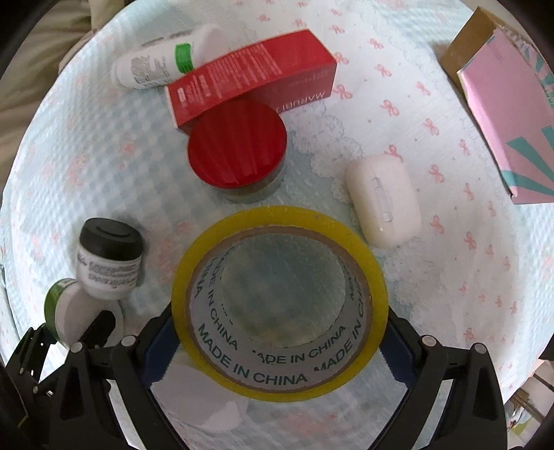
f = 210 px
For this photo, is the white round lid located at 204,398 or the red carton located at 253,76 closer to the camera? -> the red carton
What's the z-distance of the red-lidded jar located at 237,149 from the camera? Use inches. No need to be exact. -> about 4 inches
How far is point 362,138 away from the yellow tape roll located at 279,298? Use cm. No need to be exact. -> about 12 centimetres
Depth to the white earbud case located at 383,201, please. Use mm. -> about 116 millimetres
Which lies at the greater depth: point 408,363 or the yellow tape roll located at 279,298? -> the yellow tape roll located at 279,298
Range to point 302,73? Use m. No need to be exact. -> about 0.10 metres
